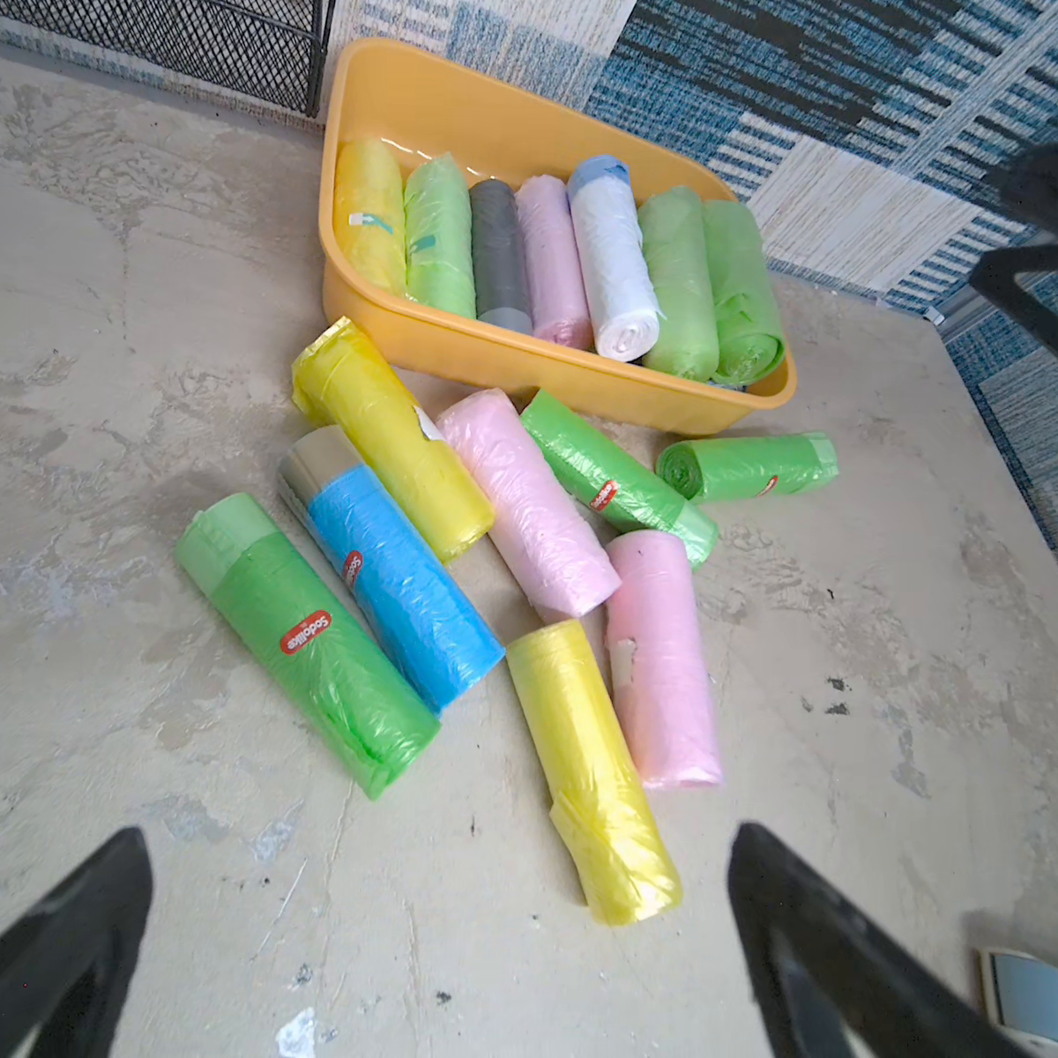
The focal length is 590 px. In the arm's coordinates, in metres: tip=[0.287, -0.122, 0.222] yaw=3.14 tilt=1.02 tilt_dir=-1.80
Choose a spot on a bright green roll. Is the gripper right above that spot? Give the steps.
Bright green roll: at (301, 640)
Spot straight below the gripper: (286, 859)
Gap right in the image ≈ -0.008 m (as if seen from straight overhead; perspective puts the point's pixel right of the landing spot)
Gap up in the image ≈ 0.080 m
Image right, in the arm's axes = (cos(yaw), sin(yaw)) = (cos(3.14), sin(3.14)) = (-1.000, 0.002)
Image up, in the arm's axes = (-sin(yaw), cos(yaw)) = (-0.002, -1.000)
Move = gap right · image right + gap up · image up = -0.008 · (-1.000, 0.002) + 0.080 · (-0.002, -1.000) = (0.008, -0.080) m
Target = tip + move = (0.287, -0.122) + (0.008, -0.080) = (0.295, -0.202) m
Distance to move = √(0.008² + (-0.080)²) = 0.080 m
Lined up (within 0.02 m)? 0.080 ≥ 0.02, so no
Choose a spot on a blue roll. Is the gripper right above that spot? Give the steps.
Blue roll: at (405, 595)
Spot straight below the gripper: (286, 859)
Gap right in the image ≈ 0.038 m
Gap up in the image ≈ 0.105 m
Image right, in the arm's axes = (cos(yaw), sin(yaw)) = (cos(3.14), sin(3.14)) = (-1.000, 0.002)
Image up, in the arm's axes = (-sin(yaw), cos(yaw)) = (-0.002, -1.000)
Move = gap right · image right + gap up · image up = 0.038 · (-1.000, 0.002) + 0.105 · (-0.002, -1.000) = (-0.038, -0.105) m
Target = tip + move = (0.287, -0.122) + (-0.038, -0.105) = (0.249, -0.227) m
Distance to move = √((-0.038)² + (-0.105)²) = 0.112 m
Lined up (within 0.02 m)? 0.112 ≥ 0.02, so no
